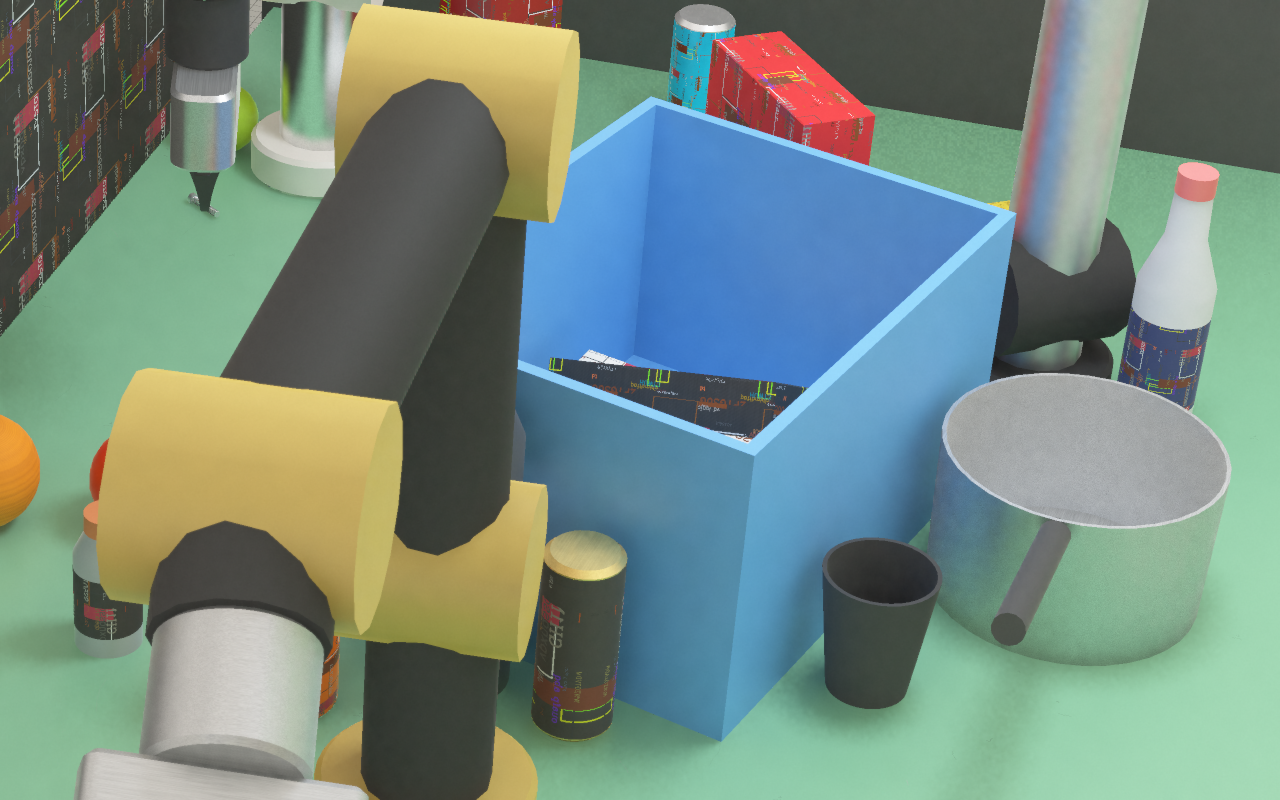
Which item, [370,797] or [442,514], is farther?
[370,797]

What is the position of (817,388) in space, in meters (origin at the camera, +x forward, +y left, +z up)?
(1.914, -0.113, 0.007)

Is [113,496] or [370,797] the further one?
[370,797]

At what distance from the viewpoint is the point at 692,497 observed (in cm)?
187.8

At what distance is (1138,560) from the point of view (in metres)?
2.014

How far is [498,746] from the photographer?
1874mm

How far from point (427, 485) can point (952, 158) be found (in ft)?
3.698

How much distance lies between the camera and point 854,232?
220.8cm

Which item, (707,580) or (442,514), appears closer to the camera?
(442,514)

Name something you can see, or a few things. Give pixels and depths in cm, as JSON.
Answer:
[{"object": "cup", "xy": [875, 618], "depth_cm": 194.5}, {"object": "bottle", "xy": [1175, 296], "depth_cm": 222.1}]

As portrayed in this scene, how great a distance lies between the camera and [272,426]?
4.258 ft

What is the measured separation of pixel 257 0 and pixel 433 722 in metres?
3.291

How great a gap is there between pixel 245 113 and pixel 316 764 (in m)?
0.876

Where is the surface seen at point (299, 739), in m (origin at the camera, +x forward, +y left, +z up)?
(1.257, 0.142, -0.142)

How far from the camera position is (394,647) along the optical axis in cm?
175.6

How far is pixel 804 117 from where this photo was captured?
224.0 cm

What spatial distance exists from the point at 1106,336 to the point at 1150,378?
0.296 ft

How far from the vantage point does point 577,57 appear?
162.2 centimetres
